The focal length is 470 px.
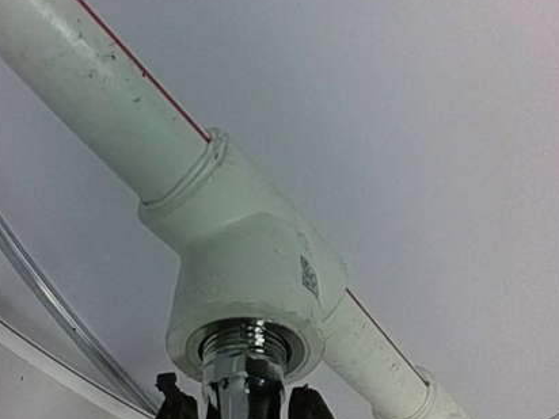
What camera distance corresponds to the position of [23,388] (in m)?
0.42

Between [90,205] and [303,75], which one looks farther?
[90,205]

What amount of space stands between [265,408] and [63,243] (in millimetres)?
528

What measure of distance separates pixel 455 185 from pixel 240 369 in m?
0.43

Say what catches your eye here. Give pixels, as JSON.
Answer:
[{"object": "white tee fitting", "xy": [238, 244]}]

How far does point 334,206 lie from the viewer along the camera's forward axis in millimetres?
493

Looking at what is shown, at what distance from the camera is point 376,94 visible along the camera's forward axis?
448mm

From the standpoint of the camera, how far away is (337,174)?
48.0 cm

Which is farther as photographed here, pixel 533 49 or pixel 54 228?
pixel 54 228

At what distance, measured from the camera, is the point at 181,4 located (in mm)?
432

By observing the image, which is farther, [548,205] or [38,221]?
[38,221]

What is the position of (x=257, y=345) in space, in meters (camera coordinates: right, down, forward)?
(-0.005, 0.029, 0.098)

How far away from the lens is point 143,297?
557 mm

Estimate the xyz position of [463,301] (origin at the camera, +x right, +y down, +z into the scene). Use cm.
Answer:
(21.7, 11.0, 51.8)

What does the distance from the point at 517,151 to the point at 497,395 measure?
1.105ft

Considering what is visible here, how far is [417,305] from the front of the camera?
1.722 ft

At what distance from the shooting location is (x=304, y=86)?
1.483ft

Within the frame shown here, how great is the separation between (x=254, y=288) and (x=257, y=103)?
380mm
